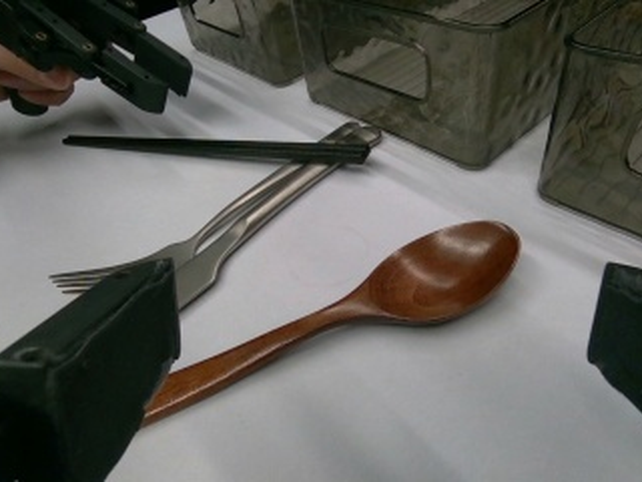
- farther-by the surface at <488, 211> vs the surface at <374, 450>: 7 cm
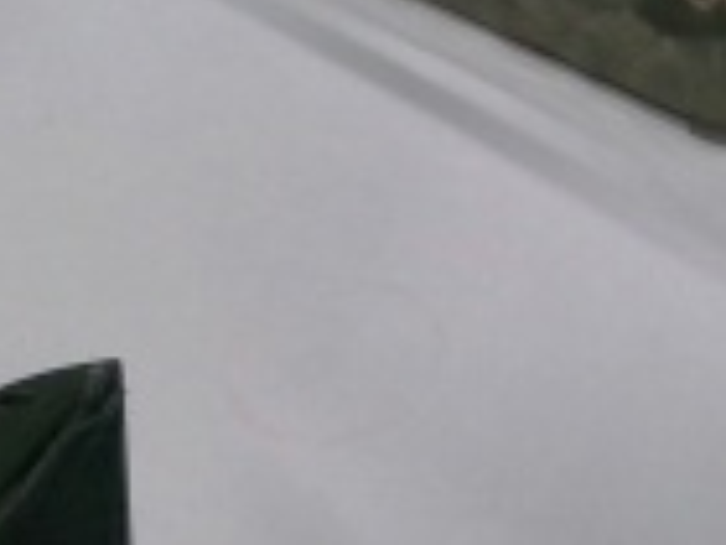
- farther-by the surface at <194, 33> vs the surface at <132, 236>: 6 cm
